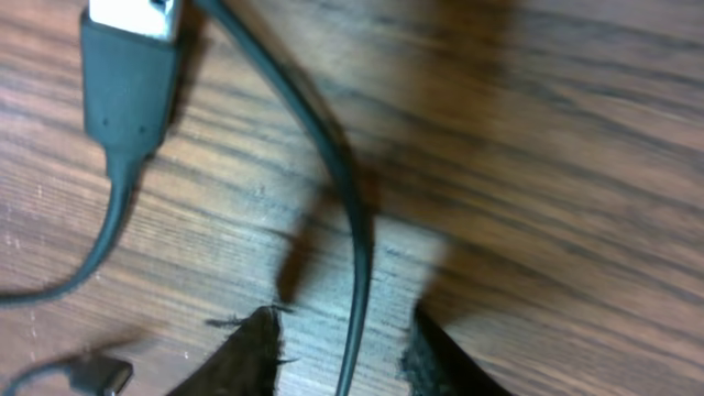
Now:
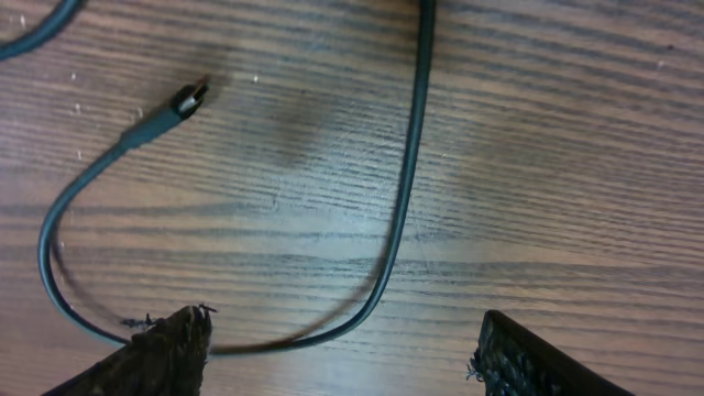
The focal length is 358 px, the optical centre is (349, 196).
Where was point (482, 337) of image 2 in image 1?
on the gripper
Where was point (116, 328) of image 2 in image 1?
out of view
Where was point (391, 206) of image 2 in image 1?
out of view
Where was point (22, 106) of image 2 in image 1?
out of view
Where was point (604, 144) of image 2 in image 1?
out of view
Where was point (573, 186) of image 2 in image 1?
out of view
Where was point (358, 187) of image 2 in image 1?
out of view
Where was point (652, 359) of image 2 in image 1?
out of view
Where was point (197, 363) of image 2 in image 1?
on the gripper
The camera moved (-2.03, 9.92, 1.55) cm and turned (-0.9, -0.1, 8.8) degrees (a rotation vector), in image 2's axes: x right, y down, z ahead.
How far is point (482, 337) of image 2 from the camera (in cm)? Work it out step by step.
In image 1: it moves with the camera, so can't triangulate
Depth by eye ≈ 9.4 cm
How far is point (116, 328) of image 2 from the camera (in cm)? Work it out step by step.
In image 1: out of view, so can't triangulate
Depth by eye ≈ 18.4 cm
